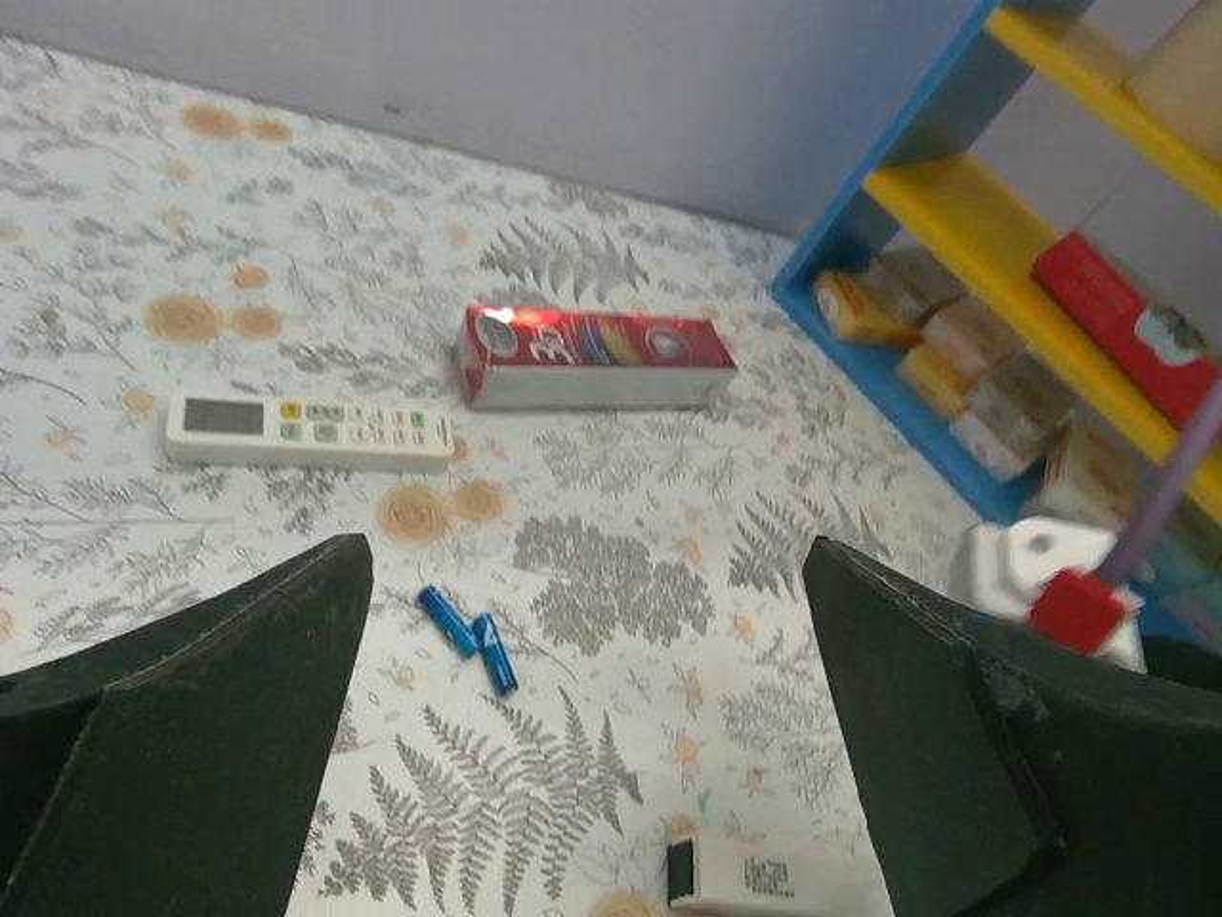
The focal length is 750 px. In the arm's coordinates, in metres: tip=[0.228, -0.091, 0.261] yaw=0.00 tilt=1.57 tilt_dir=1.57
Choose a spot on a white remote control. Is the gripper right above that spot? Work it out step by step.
White remote control: at (210, 428)
Where the gripper would land: (364, 833)
Error right in the picture ≈ -0.117 m
Error up in the picture ≈ 0.177 m
Picture right, in the arm's axes = (cos(yaw), sin(yaw)) = (cos(0.00), sin(0.00)) = (1.000, 0.000)
Picture up, in the arm's axes = (-sin(yaw), cos(yaw)) = (0.000, 1.000)
Move = error right × picture right + error up × picture up = -0.117 × (1.000, 0.000) + 0.177 × (0.000, 1.000) = (-0.117, 0.177) m
New position = tip + move = (0.228, -0.091) + (-0.117, 0.177) = (0.111, 0.086) m
Distance to move = √((-0.117)² + 0.177²) = 0.212 m
Lined up (within 0.02 m)? 0.212 ≥ 0.02, so no
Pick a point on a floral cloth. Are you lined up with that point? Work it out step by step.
Floral cloth: at (201, 239)
Where the gripper would land: (364, 833)
Error right in the picture ≈ -0.172 m
Error up in the picture ≈ 0.334 m
Picture right, in the arm's axes = (cos(yaw), sin(yaw)) = (cos(0.00), sin(0.00)) = (1.000, 0.000)
Picture up, in the arm's axes = (-sin(yaw), cos(yaw)) = (0.000, 1.000)
Move = error right × picture right + error up × picture up = -0.172 × (1.000, 0.000) + 0.334 × (0.000, 1.000) = (-0.172, 0.334) m
New position = tip + move = (0.228, -0.091) + (-0.172, 0.334) = (0.056, 0.243) m
Distance to move = √((-0.172)² + 0.334²) = 0.376 m
Lined up (within 0.02 m)? 0.376 ≥ 0.02, so no
